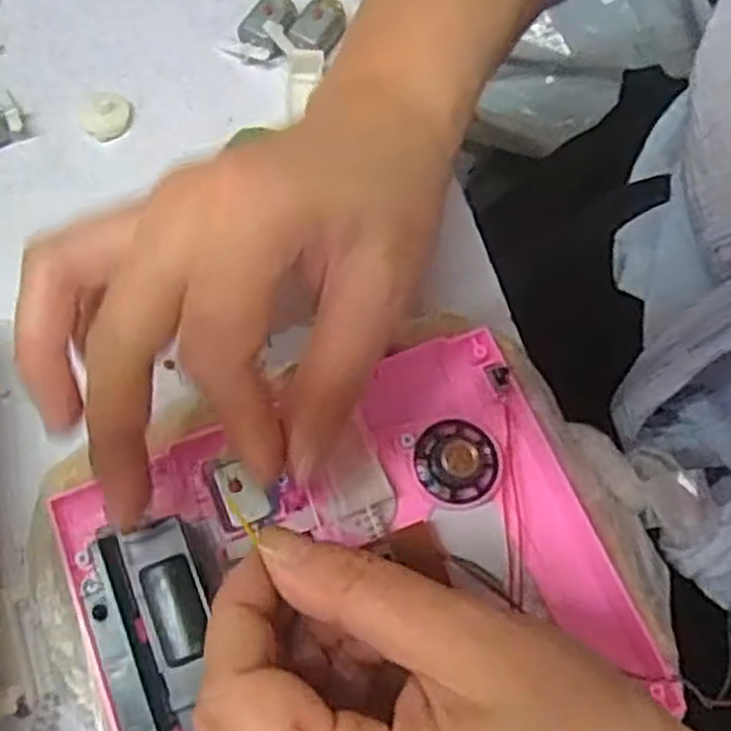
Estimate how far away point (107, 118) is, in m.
0.354
